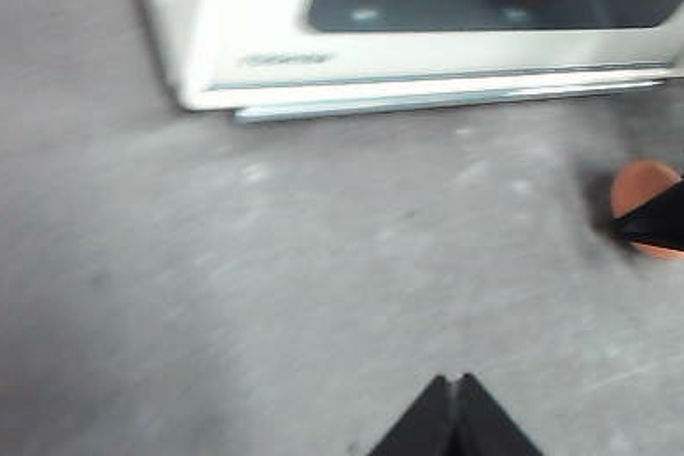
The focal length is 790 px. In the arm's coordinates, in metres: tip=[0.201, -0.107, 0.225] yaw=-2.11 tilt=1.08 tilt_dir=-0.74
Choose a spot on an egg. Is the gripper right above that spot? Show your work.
Egg: at (648, 193)
Going straight down, the gripper lands: below the picture
Offset right in the picture ~ 0.177 m
Offset up in the picture ~ 0.232 m
Picture right, in the arm's axes = (cos(yaw), sin(yaw)) = (cos(-2.11), sin(-2.11)) = (-0.513, -0.858)
Picture up, in the arm's axes = (-sin(yaw), cos(yaw)) = (0.858, -0.513)
Move = offset right * picture right + offset up * picture up = 0.177 * (-0.513, -0.858) + 0.232 * (0.858, -0.513) = (0.108, -0.271) m
Target = tip + move = (0.201, -0.107) + (0.108, -0.271) = (0.309, -0.378) m
Distance to move = sqrt(0.108**2 + (-0.271)**2) = 0.292 m
Lined up (within 0.02 m)? 0.292 >= 0.02, so no
